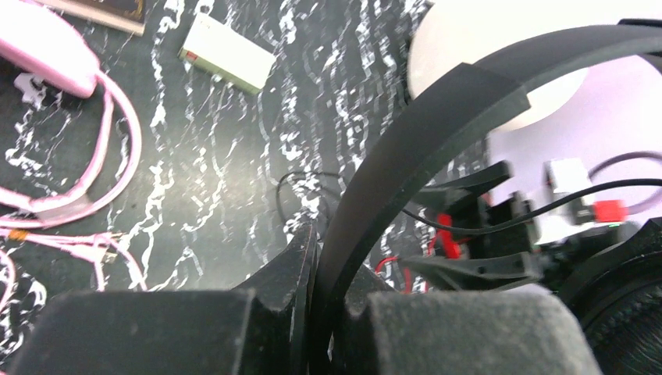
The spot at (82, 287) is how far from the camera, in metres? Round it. around 0.37 metres
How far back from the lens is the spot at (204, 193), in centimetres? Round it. around 45 centimetres
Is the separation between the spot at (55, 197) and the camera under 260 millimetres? no
